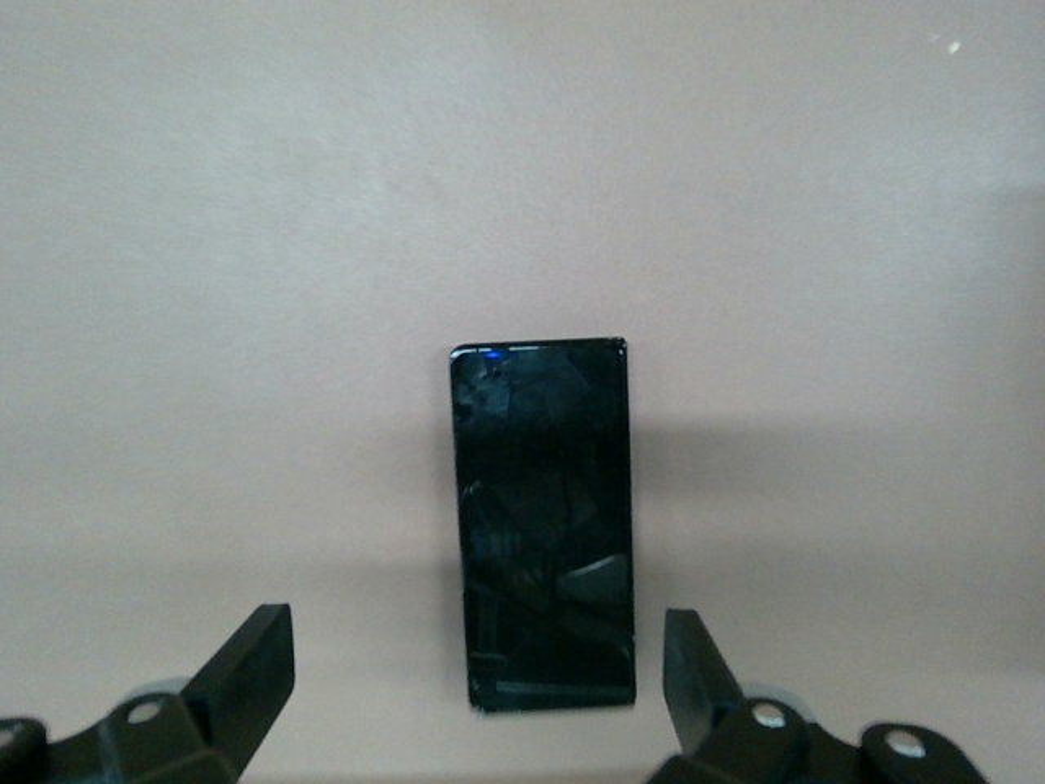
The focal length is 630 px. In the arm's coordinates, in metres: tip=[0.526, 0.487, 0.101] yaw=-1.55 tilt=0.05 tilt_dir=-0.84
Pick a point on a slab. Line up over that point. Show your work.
Slab: pixel (542, 523)
Going straight down, the gripper lands at: (489, 527)
Offset right in the image ~ 0.022 m
Offset up in the image ~ 0.001 m
Image right, in the arm's axes = (cos(yaw), sin(yaw)) = (cos(-1.55), sin(-1.55)) = (0.021, -1.000)
Image up, in the arm's axes = (-sin(yaw), cos(yaw)) = (1.000, 0.021)
Move = offset right * image right + offset up * image up = 0.022 * (0.021, -1.000) + 0.001 * (1.000, 0.021) = (0.001, -0.022) m
Goal = tip + move = (0.526, 0.487) + (0.001, -0.022) = (0.527, 0.465) m
Length of the move = sqrt(0.001**2 + (-0.022)**2) = 0.022 m
Lined up to begin with (within 0.02 m)? 0.022 >= 0.02, so no
